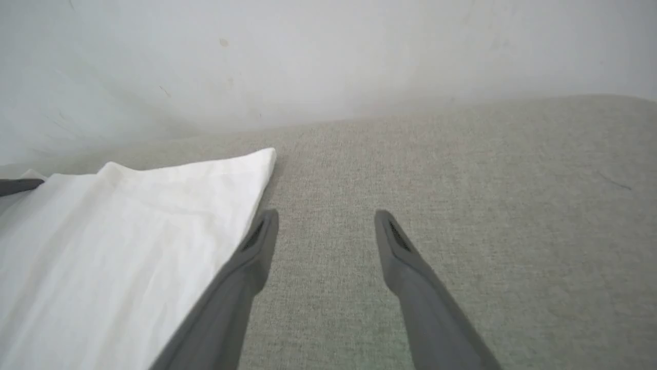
depth of the spot at (542, 345) = 12 centimeters
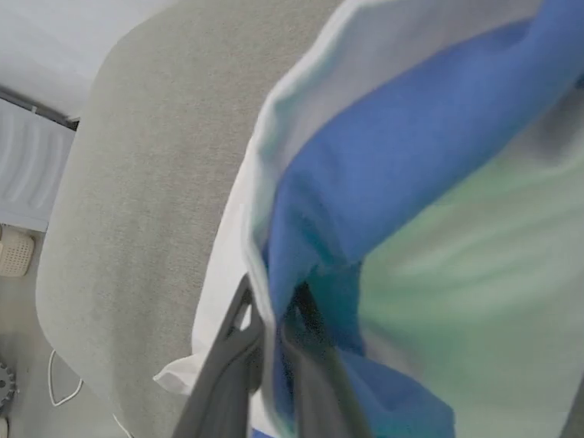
depth of the spot at (15, 267) = 148 centimeters
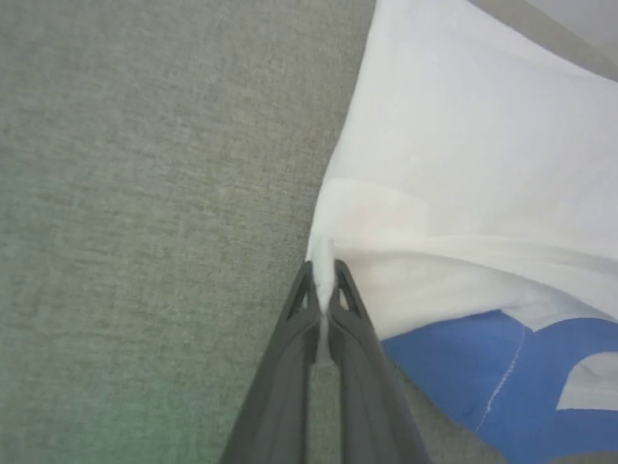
depth of the spot at (95, 99) = 11 centimeters
